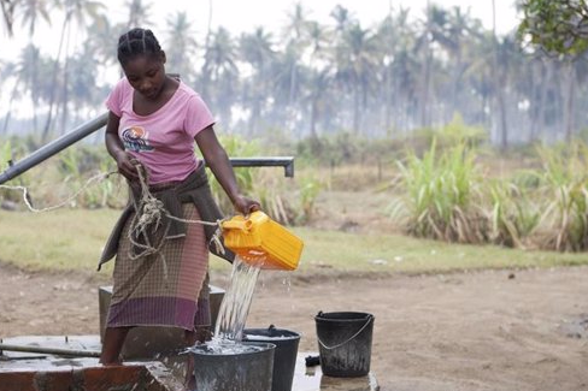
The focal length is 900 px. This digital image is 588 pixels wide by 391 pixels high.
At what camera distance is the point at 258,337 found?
3.76 m

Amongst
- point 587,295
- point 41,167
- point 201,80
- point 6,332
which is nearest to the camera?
point 6,332

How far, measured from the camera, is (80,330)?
6.89m

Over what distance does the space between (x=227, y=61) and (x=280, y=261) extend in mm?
75369

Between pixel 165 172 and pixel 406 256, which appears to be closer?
pixel 165 172

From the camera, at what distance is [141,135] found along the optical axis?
12.0 ft

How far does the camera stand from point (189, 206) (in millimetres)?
3776

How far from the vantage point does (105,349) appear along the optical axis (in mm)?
3801

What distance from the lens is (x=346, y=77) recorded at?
75360 millimetres

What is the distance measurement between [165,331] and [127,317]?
39.3 inches

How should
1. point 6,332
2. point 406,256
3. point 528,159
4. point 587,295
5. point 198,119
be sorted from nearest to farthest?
point 198,119 < point 6,332 < point 587,295 < point 406,256 < point 528,159

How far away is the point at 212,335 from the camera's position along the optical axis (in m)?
4.01

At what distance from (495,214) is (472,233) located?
487 millimetres

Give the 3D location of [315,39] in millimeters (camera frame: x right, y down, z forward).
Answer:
(1730, -12941, 74678)

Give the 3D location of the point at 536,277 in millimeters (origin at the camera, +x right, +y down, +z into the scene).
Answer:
(2819, 954, 10494)

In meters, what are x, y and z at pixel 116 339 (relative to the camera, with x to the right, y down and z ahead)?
(-0.76, 0.62, 3.80)

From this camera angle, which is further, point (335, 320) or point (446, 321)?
point (446, 321)

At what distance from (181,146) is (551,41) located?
3.52m

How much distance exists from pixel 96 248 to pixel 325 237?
3690 mm

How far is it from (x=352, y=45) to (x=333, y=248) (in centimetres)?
5875

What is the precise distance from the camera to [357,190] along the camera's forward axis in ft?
79.2

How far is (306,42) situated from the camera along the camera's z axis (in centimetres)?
7666

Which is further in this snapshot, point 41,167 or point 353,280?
point 41,167
